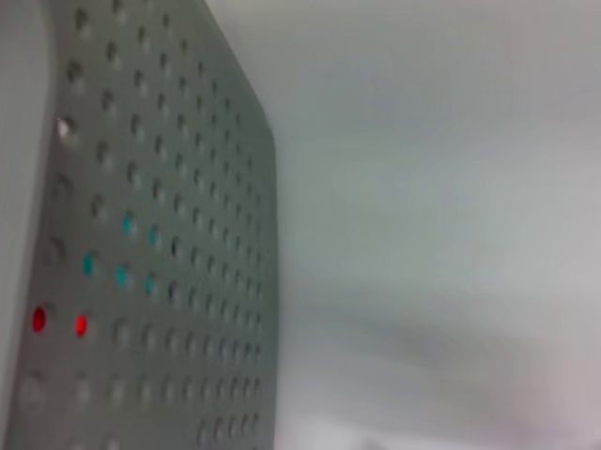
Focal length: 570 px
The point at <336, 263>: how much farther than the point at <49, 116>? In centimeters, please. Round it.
14

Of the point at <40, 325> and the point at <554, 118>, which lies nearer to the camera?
point at <40, 325>

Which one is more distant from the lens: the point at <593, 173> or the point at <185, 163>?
point at <593, 173>

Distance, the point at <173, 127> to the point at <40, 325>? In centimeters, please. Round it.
6

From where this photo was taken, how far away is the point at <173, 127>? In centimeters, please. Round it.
13

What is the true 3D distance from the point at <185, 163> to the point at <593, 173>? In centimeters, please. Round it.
15

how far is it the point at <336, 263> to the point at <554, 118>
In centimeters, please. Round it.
10

